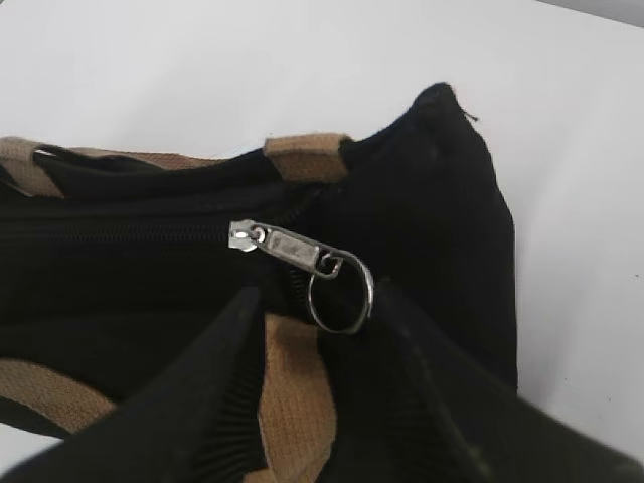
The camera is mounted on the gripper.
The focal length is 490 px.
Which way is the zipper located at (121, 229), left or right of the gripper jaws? Left, no doubt.
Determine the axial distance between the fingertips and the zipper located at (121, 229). 2.9 centimeters.
